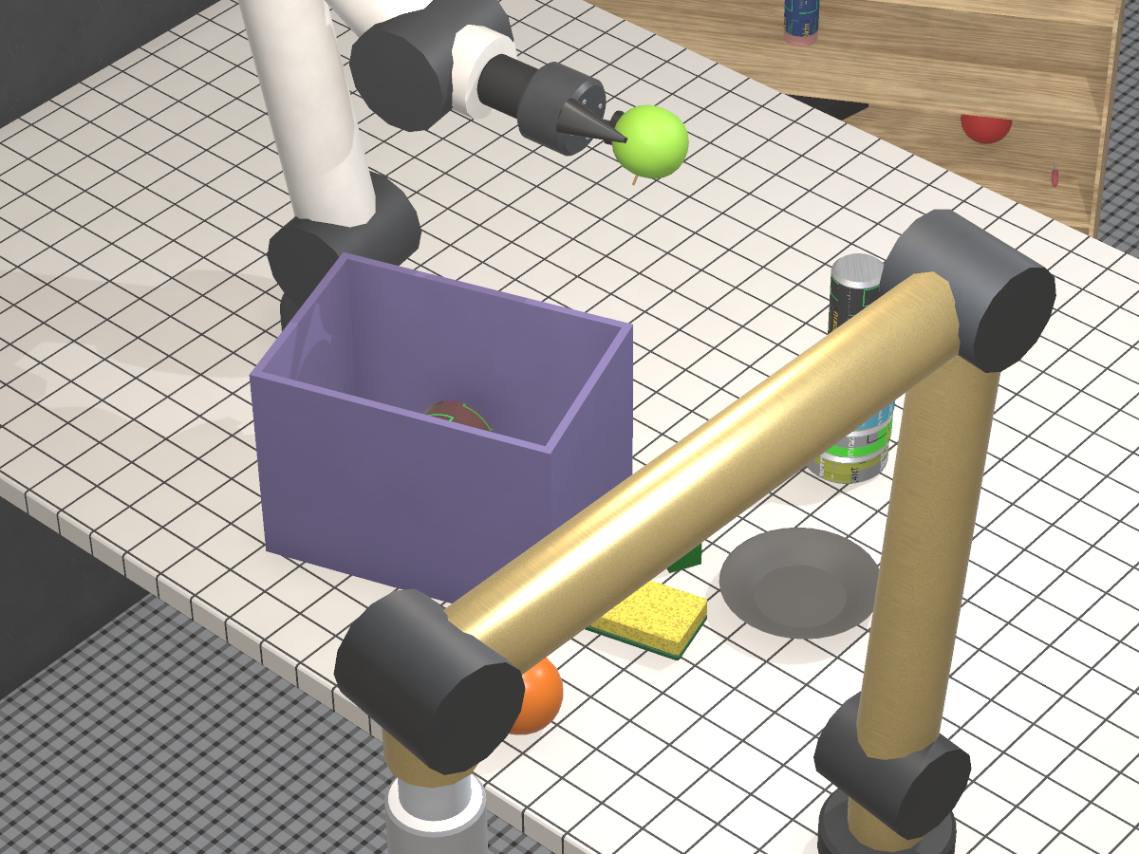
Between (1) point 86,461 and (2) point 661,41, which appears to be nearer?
(1) point 86,461

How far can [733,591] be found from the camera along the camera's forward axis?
3.058 metres

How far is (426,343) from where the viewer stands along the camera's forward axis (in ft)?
10.330

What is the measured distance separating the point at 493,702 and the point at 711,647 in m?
0.821

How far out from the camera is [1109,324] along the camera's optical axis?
338.5 centimetres

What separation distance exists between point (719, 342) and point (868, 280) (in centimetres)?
34.1

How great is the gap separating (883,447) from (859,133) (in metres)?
0.588

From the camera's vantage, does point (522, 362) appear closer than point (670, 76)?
Yes

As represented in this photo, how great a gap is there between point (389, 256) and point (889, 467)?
0.549m

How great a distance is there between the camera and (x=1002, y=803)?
287.0 centimetres

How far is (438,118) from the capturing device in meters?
3.061

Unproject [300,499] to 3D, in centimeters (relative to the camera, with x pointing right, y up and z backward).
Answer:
(-25.4, -6.8, -306.6)

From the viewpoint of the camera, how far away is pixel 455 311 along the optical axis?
122.33 inches

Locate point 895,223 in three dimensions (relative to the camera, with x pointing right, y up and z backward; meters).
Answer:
(0.353, 0.220, -3.521)

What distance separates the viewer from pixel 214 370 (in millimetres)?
3341

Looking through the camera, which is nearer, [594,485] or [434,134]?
[594,485]

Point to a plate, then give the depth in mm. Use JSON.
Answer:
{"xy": [799, 583], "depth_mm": 3083}

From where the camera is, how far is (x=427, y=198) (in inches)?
140.32
